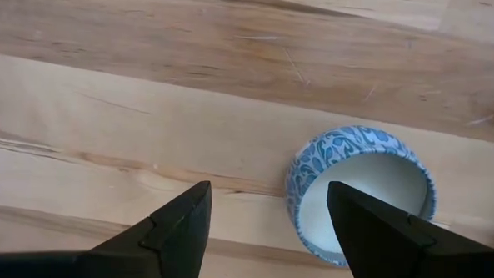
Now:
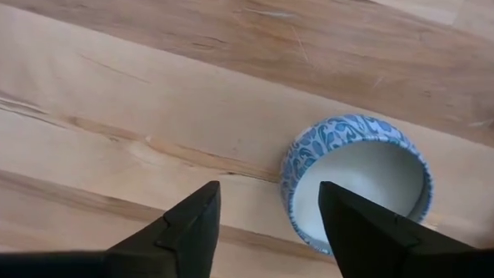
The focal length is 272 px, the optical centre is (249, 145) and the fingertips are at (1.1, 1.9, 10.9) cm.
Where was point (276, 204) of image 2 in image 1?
[284, 219]
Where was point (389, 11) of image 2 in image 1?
[375, 23]
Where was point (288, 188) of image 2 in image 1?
[293, 205]
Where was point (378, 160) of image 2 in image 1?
[378, 171]
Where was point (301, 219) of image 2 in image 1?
[309, 233]
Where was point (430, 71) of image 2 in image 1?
[422, 76]
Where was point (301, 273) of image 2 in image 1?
out of view
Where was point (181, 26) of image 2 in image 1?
[176, 58]
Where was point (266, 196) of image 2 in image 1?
[274, 211]
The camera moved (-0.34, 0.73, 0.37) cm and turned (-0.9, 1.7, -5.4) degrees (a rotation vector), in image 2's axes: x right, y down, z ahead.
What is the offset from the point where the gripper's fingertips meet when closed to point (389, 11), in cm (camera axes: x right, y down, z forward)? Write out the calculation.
Match in image 1: (375, 23)
Lens distortion: small
Without the rotation = (375, 23) rotated by (0.9, -1.7, 5.4) degrees = (377, 32)
Shift in y = 32 − 11 = 21 px
Pixels from centre = 32 − 145 = -113 px
Depth = (focal length × move down − pixels from centre × move ahead) ÷ shift = (272 × 0.73 − (-113) × 0.37) ÷ 21 = (198.56 − (-41.81)) ÷ 21 = 240.37 ÷ 21 = 11.4 cm
Right of the camera = (x − centre x) × depth ÷ focal length = (389 − 249) × 11.4 ÷ 272 = 5.9 cm
Down from the camera = (y − centre y) × depth ÷ focal length = (11 − 145) × 11.4 ÷ 272 = -5.6 cm
Offset = (right, down, depth) − fingertips = (5.9, -5.6, 11.4) − (1.1, 1.9, 10.9) = (4.8, -7.5, 0.5) cm
Between the fingers? no
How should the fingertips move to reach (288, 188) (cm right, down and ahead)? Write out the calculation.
Match in image 1: (293, 205)
Lens distortion: small
Without the rotation = (293, 205) rotated by (0.9, -1.7, 5.4) degrees = (279, 204)
Shift in y = 204 − 188 = 16 px
Pixels from centre = 204 − 145 = 59 px
Depth = (focal length × move down − pixels from centre × move ahead) ÷ shift = (272 × 0.73 − 59 × 0.37) ÷ 16 = (198.56 − 21.83) ÷ 16 = 176.73 ÷ 16 = 11.0 cm
Right of the camera = (x − centre x) × depth ÷ focal length = (288 − 249) × 11.0 ÷ 272 = 1.6 cm
Down from the camera = (y − centre y) × depth ÷ focal length = (188 − 145) × 11.0 ÷ 272 = 1.7 cm
Offset = (right, down, depth) − fingertips = (1.6, 1.7, 11.0) − (1.1, 1.9, 10.9) = (0.5, -0.2, 0.1) cm
Between the fingers? yes
